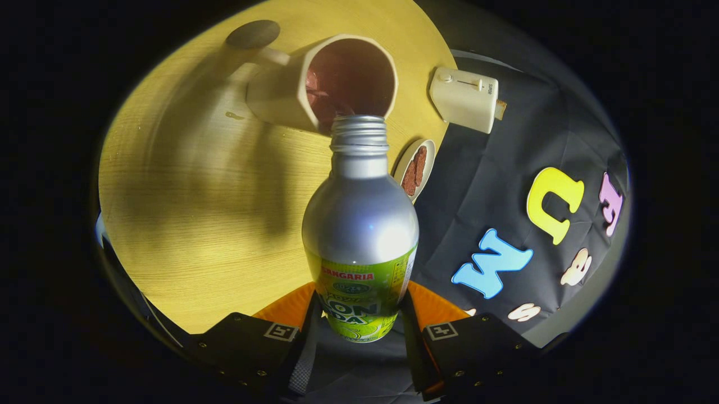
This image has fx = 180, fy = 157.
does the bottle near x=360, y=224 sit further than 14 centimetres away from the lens nope
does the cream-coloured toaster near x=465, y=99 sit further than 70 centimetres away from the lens nope
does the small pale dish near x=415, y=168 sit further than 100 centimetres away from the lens nope
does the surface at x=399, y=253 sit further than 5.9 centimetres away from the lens yep
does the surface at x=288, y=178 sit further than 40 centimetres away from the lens nope
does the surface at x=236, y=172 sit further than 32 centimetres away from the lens nope
